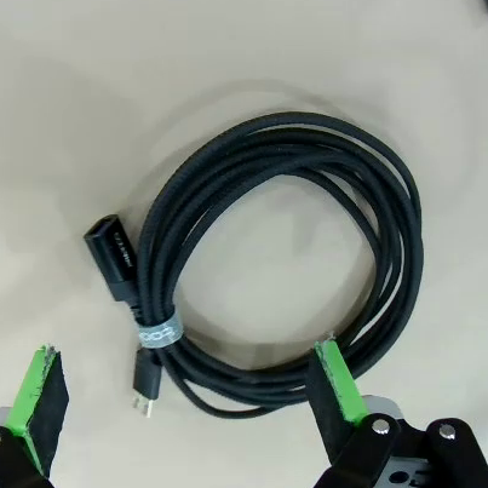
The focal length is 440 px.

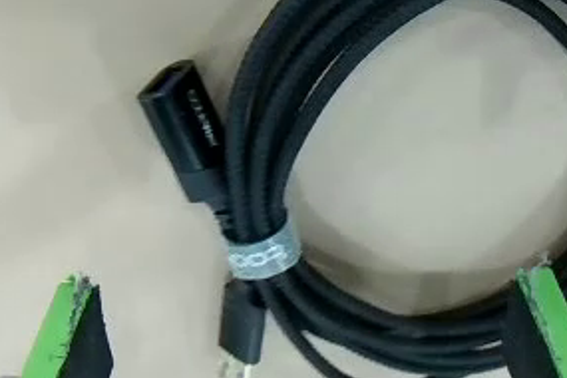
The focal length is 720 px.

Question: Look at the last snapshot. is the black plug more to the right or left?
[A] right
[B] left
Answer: [B]

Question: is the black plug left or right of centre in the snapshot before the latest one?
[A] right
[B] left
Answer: [B]

